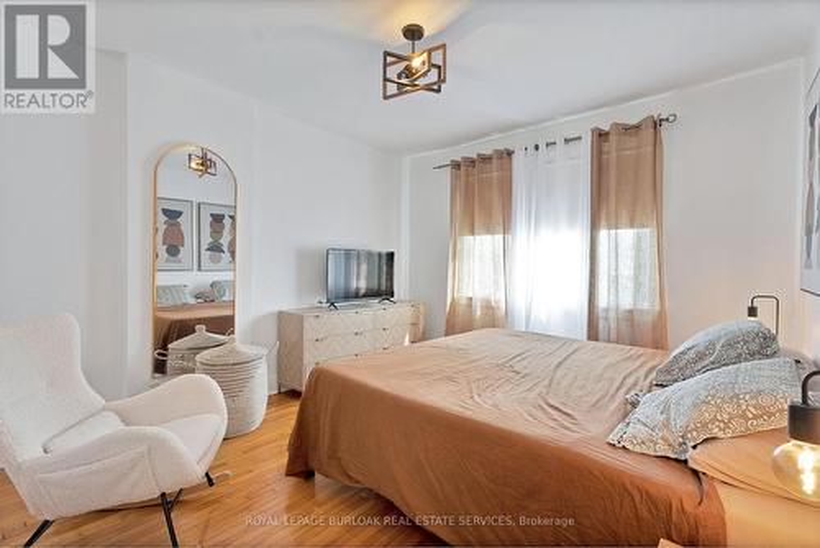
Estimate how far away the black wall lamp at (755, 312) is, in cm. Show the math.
Edges: (776, 295), (776, 336)
Physical span ≈ 27.2 cm
Span in pixels = 336 - 295 = 41 px
Focal length ≈ 390 px
Depth = focal length × physical span / span in pixels = 390 × 27.2 / 41 = 258.7 cm
